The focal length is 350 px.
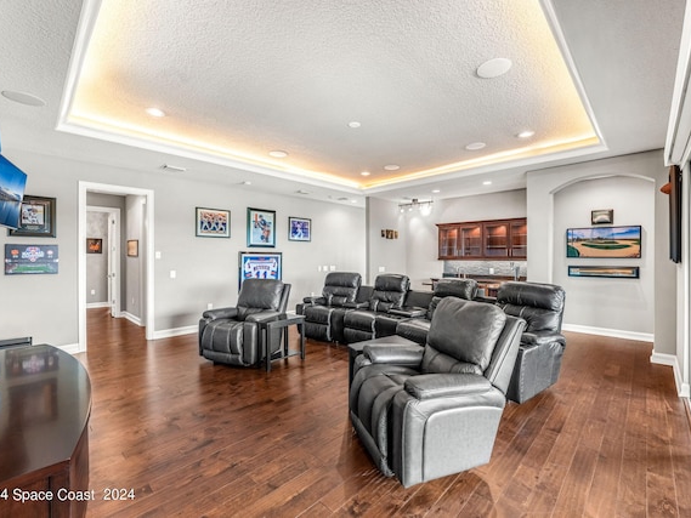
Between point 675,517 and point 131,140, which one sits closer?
point 675,517

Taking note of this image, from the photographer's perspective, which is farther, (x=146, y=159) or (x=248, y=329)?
(x=146, y=159)

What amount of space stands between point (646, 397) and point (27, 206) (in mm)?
7082

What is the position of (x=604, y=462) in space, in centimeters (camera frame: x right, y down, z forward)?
(164, 129, 222)

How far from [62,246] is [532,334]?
5.73 metres

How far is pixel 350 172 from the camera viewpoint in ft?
21.0

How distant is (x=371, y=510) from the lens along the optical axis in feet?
5.93

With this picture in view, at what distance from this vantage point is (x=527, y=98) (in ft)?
10.9

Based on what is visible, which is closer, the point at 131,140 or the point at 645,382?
the point at 645,382

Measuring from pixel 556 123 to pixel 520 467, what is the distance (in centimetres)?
361

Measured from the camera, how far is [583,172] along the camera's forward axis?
4782 millimetres

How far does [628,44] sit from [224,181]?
5521 millimetres

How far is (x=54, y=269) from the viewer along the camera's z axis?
471 centimetres

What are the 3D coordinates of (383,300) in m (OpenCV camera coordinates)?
(0.59, 0.64, 5.49)

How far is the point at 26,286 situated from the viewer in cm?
452

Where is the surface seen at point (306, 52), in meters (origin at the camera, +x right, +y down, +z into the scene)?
(-0.28, -1.50, 2.59)

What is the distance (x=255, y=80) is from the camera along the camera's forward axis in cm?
302

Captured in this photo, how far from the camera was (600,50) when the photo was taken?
7.24 feet

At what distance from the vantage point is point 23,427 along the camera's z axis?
1.21 m

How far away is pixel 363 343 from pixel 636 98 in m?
3.02

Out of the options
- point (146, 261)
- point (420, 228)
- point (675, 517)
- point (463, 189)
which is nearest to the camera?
point (675, 517)

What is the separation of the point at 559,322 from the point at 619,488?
1.70 meters

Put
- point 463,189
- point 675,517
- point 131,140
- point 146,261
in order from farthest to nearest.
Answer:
1. point 463,189
2. point 146,261
3. point 131,140
4. point 675,517
